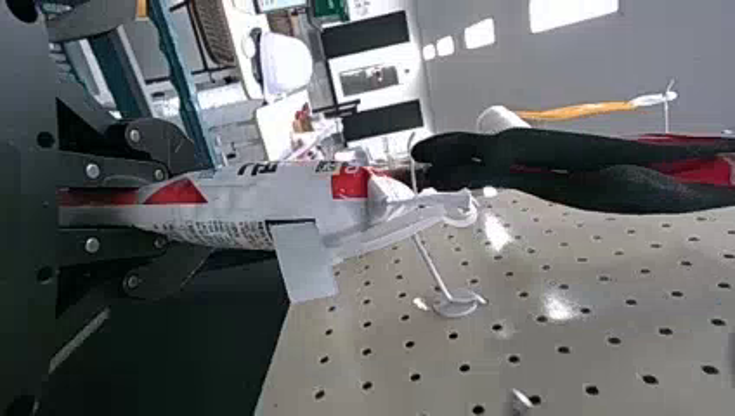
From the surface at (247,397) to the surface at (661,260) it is 30.6 centimeters.
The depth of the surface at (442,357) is 23.1 centimeters.
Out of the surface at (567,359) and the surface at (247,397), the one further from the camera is the surface at (247,397).
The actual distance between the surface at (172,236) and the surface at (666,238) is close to 34.8 centimeters.
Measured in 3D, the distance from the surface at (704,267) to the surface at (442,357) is 19.3 centimeters.
